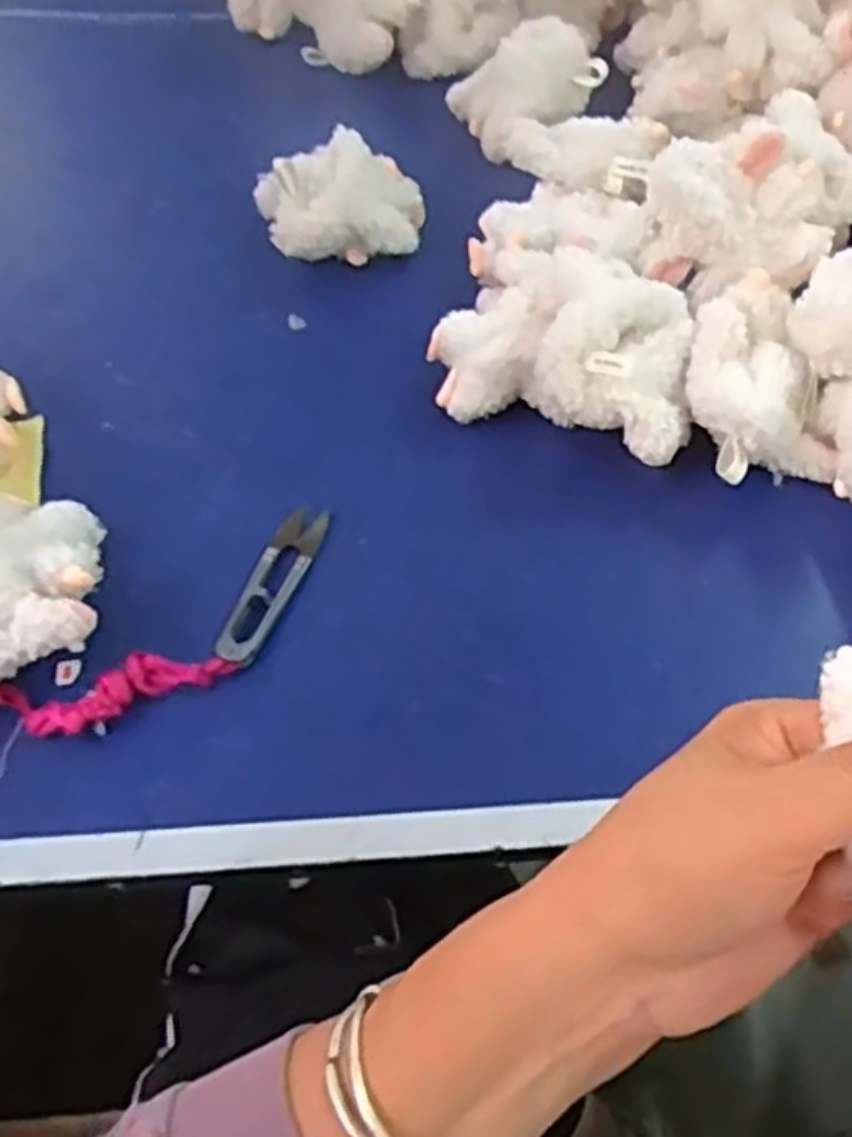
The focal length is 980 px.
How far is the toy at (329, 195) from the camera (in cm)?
64.4
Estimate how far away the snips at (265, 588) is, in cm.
49.4
